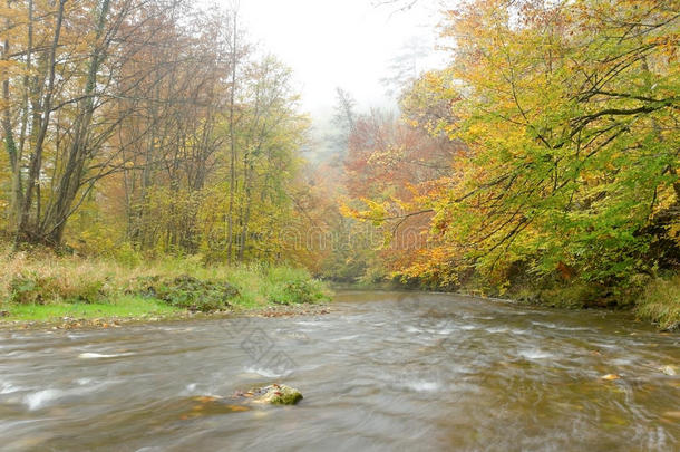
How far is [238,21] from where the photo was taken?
17641 mm

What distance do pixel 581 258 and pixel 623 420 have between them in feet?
28.3

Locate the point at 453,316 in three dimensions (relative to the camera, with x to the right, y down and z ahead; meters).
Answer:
(2.98, 2.38, 10.47)

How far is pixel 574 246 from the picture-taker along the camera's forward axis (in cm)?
798

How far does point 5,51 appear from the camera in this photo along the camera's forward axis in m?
13.2

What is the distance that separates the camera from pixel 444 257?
36.1ft

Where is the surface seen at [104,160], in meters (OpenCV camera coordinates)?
(-11.77, -3.28, 19.86)

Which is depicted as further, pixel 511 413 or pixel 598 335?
pixel 598 335

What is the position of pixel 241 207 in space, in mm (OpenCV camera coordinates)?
(-4561, -876, 18391)

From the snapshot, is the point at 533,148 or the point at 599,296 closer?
the point at 533,148

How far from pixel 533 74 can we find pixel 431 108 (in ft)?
40.7

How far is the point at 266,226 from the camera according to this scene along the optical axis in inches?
787

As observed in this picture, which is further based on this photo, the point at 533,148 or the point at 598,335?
the point at 598,335

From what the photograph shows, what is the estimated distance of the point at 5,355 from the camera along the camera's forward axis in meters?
4.67

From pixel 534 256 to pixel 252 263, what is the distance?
10891 millimetres

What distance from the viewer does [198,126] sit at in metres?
19.2

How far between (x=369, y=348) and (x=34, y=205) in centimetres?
1779

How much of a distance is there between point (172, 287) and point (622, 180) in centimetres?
1002

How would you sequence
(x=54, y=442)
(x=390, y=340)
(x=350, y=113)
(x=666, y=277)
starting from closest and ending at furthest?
(x=54, y=442), (x=390, y=340), (x=666, y=277), (x=350, y=113)

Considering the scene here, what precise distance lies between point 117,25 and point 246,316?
34.3 ft

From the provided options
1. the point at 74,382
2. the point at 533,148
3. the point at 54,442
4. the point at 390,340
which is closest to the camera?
the point at 54,442

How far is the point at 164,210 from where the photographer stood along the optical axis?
15930 mm

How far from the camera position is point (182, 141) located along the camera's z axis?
18.4 m
